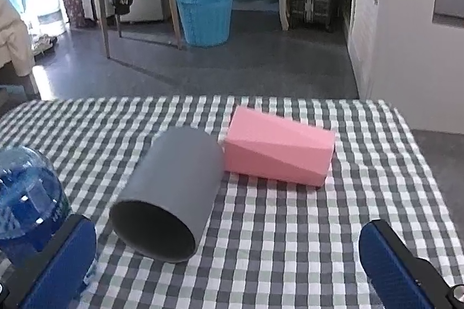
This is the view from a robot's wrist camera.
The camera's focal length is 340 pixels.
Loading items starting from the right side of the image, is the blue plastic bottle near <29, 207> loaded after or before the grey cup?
after
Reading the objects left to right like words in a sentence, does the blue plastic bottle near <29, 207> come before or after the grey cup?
before
